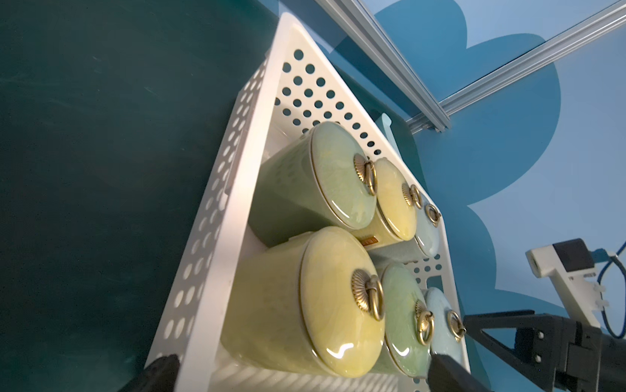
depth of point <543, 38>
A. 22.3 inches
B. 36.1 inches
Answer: A
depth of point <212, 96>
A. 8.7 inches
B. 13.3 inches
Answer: A
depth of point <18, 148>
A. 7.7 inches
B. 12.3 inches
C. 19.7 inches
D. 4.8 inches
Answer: D
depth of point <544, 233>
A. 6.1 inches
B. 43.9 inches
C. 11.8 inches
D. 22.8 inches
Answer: D
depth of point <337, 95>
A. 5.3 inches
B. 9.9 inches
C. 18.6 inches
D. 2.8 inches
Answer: B
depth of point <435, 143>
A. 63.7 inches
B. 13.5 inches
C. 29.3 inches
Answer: C
